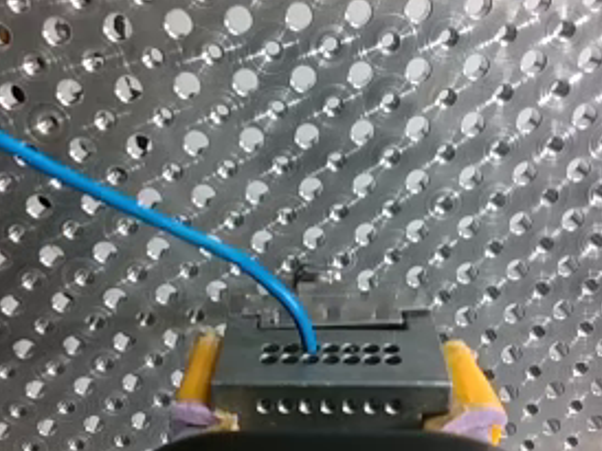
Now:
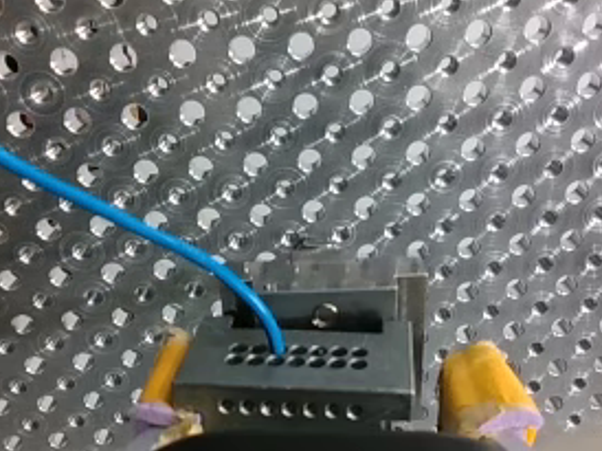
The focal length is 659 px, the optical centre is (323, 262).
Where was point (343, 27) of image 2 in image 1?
[345, 61]
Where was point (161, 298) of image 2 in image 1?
[162, 323]
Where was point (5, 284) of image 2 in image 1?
[7, 310]
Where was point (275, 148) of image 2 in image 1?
[277, 177]
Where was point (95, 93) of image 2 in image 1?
[100, 124]
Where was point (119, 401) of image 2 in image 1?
[120, 425]
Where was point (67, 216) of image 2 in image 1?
[70, 243]
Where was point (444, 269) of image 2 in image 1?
[443, 294]
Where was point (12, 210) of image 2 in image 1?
[15, 236]
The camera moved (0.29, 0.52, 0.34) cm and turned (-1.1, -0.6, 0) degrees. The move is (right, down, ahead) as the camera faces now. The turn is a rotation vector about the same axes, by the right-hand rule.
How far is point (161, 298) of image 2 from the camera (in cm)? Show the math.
In image 1: (162, 323)
Lens distortion: small
Corrected for the turn = (162, 323) rotated by (1.1, 0.6, 0) degrees = (170, 310)
Disparity in y = 310 - 298 = 12 px
Pixels from centre = 310 - 262 = 48 px
Depth = (focal length * move down - pixels from centre * move ahead) / disparity = (659 * 0.52 - 48 * 0.34) / 12 = (342.68 - 16.32) / 12 = 326.36 / 12 = 27.2 cm
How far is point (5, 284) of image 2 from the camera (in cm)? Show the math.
In image 1: (7, 310)
Lens distortion: small
Corrected for the turn = (7, 310) rotated by (1.1, 0.6, 0) degrees = (16, 297)
Disparity in y = 297 - 284 = 13 px
Pixels from centre = 297 - 262 = 35 px
Depth = (focal length * move down - pixels from centre * move ahead) / disparity = (659 * 0.52 - 35 * 0.34) / 13 = (342.68 - 11.9) / 13 = 330.78 / 13 = 25.4 cm
